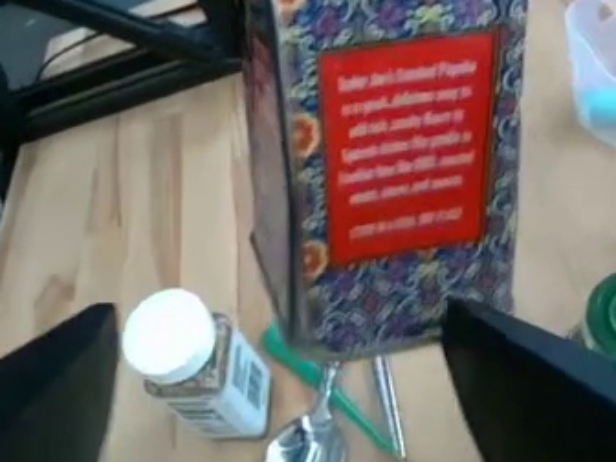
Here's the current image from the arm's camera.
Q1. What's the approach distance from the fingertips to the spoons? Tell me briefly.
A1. 16.4 cm from the fingertips.

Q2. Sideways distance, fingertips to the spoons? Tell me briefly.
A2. About 2.2 cm to the right.

